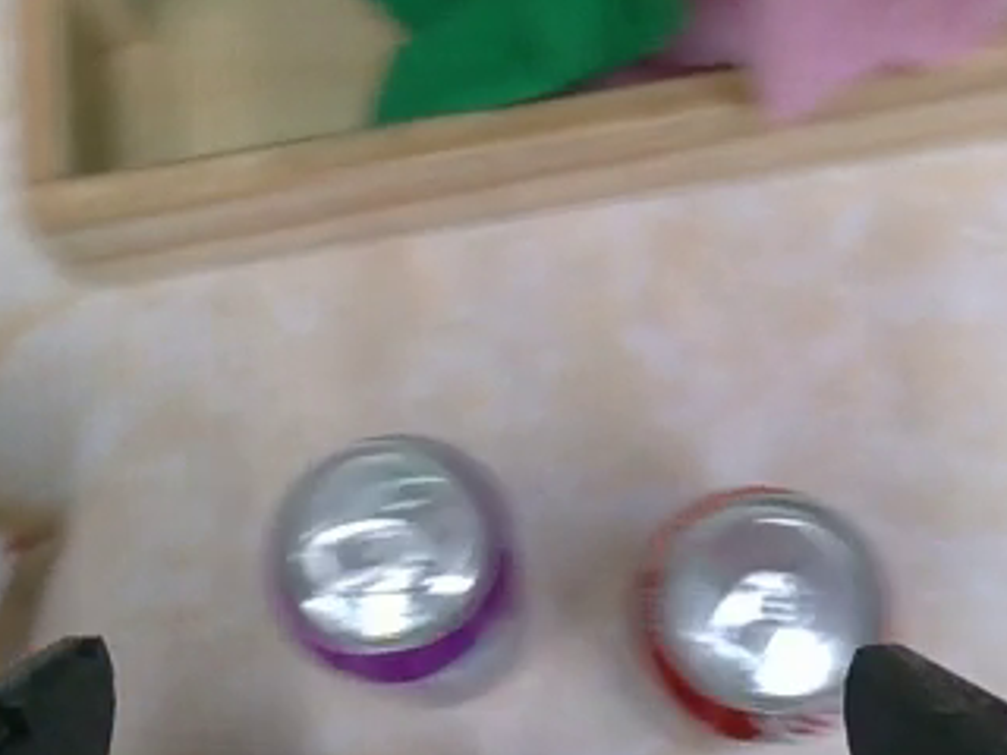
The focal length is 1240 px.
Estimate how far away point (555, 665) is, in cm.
41.1
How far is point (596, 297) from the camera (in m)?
0.441
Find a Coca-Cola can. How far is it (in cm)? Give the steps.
Location: (759, 596)
Edges: (759, 489), (759, 740)
Span in the image = 740 − 489 = 251 px
Actual span ≈ 6.1 cm
Depth = focal length × actual span / span in the image = 1240 × 6.1 / 251 = 30.1 cm
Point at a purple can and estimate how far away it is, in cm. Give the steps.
Location: (391, 548)
Edges: (394, 438), (394, 684)
Span in the image = 684 − 438 = 246 px
Actual span ≈ 6.2 cm
Depth = focal length × actual span / span in the image = 1240 × 6.2 / 246 = 31.3 cm
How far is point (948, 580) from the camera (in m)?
0.410
